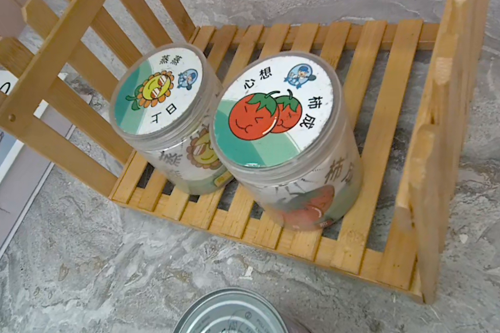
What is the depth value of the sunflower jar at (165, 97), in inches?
About 10.8 in
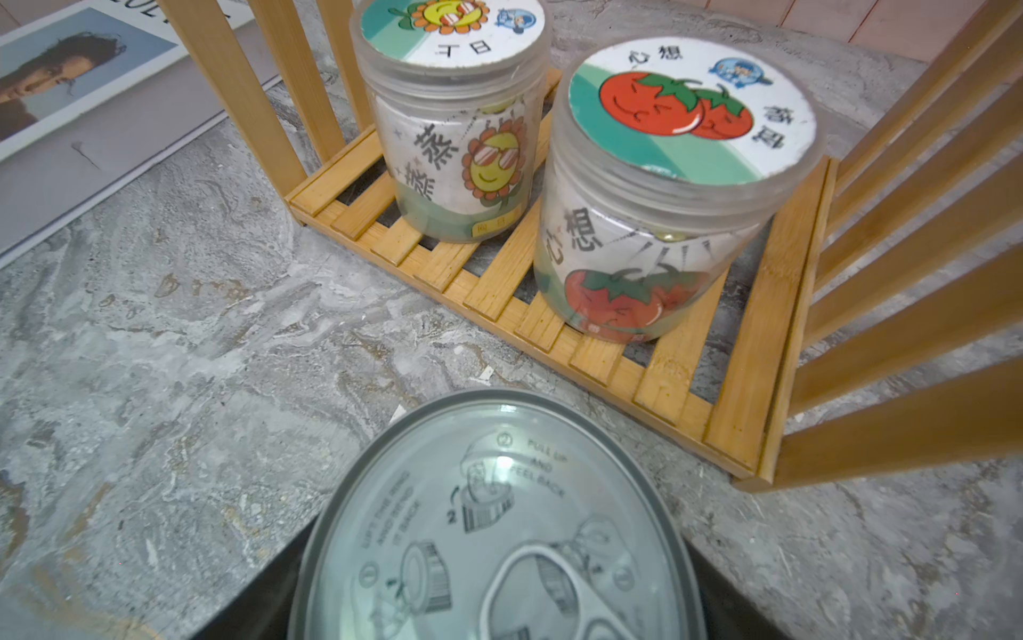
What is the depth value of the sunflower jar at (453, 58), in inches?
About 5.2 in
